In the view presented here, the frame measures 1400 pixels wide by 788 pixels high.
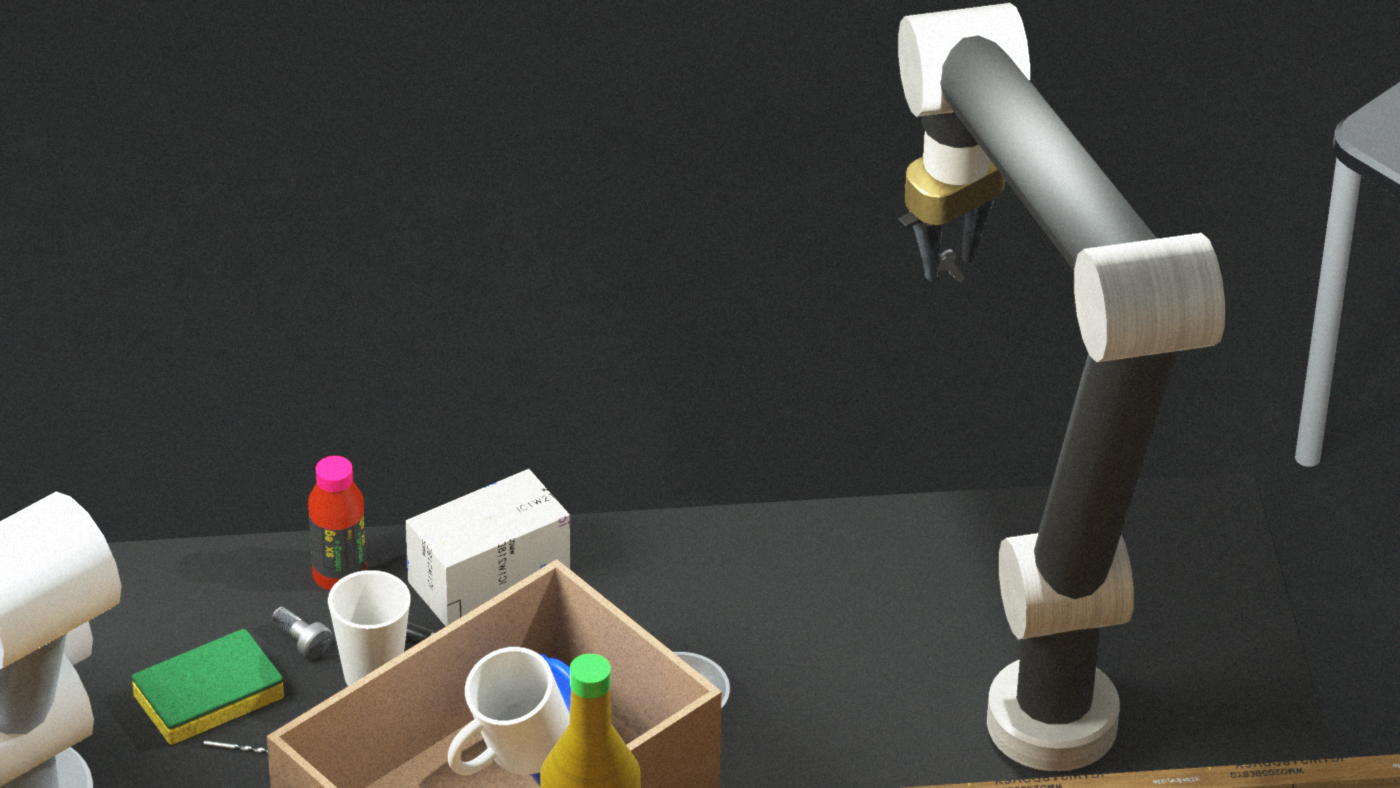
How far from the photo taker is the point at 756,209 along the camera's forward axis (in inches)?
213.27

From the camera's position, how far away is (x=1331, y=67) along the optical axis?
5633 millimetres

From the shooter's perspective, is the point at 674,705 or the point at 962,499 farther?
the point at 962,499

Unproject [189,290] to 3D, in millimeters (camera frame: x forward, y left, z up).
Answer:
(5295, 587, 119)

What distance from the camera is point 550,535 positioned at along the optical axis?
3869mm

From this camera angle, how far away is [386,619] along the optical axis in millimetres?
3812

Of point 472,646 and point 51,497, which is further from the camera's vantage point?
point 472,646

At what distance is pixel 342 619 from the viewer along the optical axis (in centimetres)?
374.8

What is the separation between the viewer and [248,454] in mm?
5093

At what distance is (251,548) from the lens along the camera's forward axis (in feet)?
12.910

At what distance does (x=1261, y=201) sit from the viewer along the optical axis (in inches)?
214.22

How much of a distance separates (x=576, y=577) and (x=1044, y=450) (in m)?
1.457

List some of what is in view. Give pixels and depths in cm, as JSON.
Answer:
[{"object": "bottle", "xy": [336, 523], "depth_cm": 384.5}, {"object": "sponge", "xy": [207, 686], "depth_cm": 377.9}]

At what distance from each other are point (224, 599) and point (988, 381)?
4.955 feet

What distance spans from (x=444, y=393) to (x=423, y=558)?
1.325 meters

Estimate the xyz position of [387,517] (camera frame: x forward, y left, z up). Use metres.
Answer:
(5.022, 0.341, -0.135)

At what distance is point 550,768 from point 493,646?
29.0 cm

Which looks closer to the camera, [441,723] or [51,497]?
[51,497]
